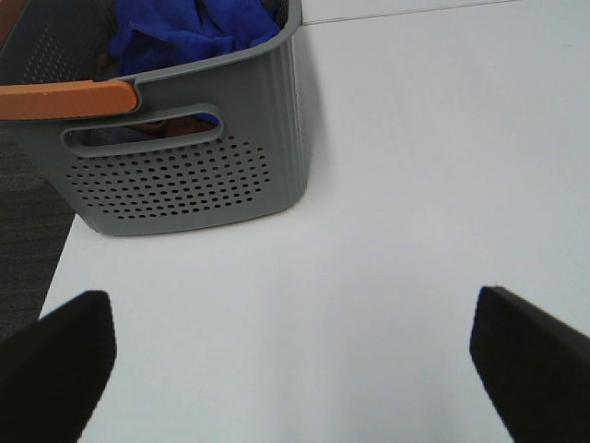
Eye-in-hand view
What is the lateral distance, with direction, from the gripper tips to the orange handle at column 69, row 97? A rough figure will do. Tell me briefly.
From here, 15 cm left.
Is the gripper going to be short of the orange handle at column 69, row 97 even after moving 10 cm in the direction it points? True or false?
true
